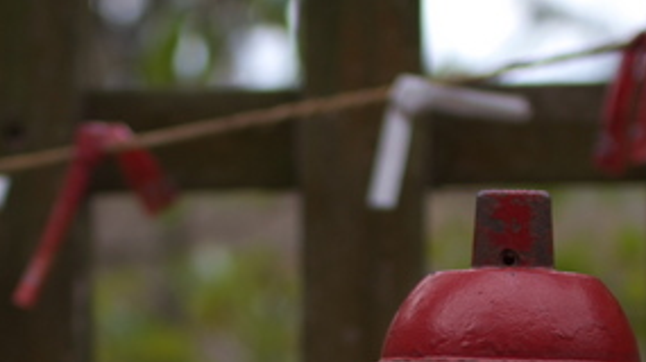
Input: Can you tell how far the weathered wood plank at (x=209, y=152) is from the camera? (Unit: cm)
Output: 122.2 centimetres
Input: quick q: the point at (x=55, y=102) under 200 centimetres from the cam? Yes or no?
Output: Yes
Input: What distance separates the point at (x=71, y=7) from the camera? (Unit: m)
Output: 1.219 metres
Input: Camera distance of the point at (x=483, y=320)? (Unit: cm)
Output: 97.3 centimetres
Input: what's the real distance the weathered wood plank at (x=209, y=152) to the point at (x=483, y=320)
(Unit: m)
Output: 0.305 metres
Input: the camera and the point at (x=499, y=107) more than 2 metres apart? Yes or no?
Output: No
